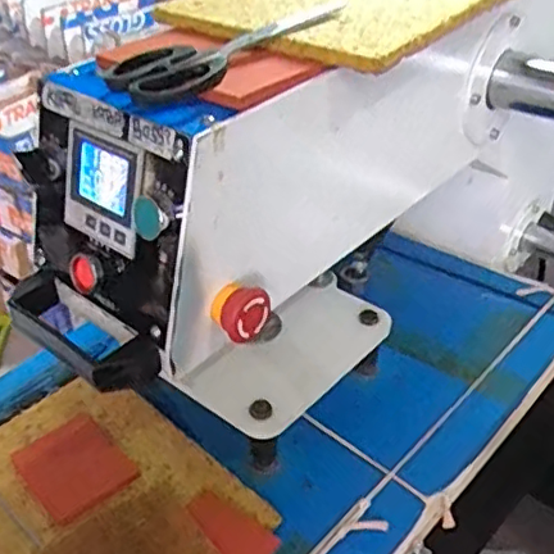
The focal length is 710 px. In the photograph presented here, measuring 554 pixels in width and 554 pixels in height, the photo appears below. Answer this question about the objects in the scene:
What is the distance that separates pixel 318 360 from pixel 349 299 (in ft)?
0.27

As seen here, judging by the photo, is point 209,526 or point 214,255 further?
point 209,526

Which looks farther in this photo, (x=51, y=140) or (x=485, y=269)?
(x=485, y=269)

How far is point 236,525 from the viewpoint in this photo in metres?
0.56

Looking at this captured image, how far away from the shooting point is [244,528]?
555 mm

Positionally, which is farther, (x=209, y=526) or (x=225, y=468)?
(x=225, y=468)

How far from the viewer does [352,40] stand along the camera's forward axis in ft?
1.55

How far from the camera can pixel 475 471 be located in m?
0.67

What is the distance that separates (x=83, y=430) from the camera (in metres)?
0.65

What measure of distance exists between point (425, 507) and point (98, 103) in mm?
410

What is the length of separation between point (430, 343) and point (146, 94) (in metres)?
0.47

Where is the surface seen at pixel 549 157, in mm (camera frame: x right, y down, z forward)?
(337, -149, 915)

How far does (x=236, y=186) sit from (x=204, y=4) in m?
0.19

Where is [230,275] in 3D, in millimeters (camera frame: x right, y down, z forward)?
(-31, -1, 474)

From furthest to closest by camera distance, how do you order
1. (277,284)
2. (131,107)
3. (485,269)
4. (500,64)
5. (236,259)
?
(485,269) → (500,64) → (277,284) → (236,259) → (131,107)

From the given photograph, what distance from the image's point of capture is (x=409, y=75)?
0.55 meters

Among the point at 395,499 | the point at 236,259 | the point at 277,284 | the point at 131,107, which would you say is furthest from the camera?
the point at 395,499

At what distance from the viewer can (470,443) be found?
65.7 cm

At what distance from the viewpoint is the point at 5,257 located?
3.542ft

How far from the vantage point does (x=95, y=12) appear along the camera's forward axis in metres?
1.04

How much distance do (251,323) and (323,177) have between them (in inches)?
4.73

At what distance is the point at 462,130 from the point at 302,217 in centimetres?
23.2

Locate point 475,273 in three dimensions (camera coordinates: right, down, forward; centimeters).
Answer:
(23.6, -0.4, 87.3)
